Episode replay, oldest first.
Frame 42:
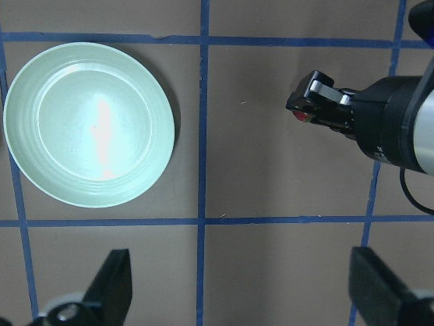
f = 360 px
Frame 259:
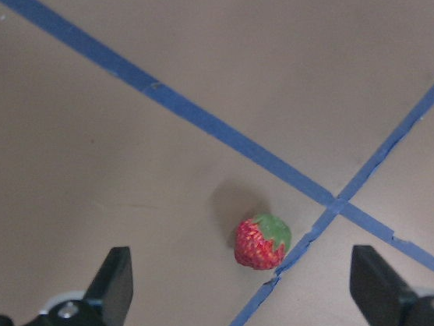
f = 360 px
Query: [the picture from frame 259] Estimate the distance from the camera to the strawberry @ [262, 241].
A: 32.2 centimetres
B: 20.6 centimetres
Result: B
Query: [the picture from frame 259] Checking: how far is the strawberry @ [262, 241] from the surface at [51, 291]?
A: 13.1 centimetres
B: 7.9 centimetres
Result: A
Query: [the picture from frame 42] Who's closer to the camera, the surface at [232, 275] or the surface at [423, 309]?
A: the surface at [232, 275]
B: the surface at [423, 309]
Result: B
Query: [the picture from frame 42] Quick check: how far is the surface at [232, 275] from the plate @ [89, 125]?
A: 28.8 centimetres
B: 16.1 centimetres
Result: A
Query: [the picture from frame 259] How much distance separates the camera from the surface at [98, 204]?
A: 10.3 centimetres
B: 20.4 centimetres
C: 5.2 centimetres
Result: B
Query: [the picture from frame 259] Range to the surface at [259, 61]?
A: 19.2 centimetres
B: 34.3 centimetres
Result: A
